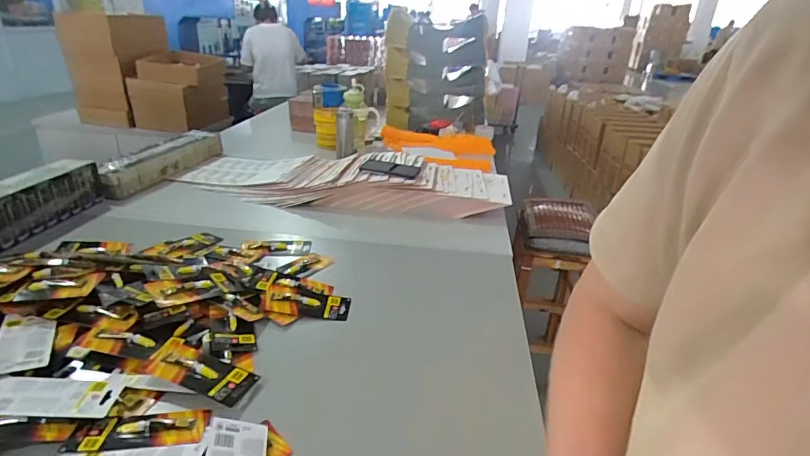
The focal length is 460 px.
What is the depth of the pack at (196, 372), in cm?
66.6
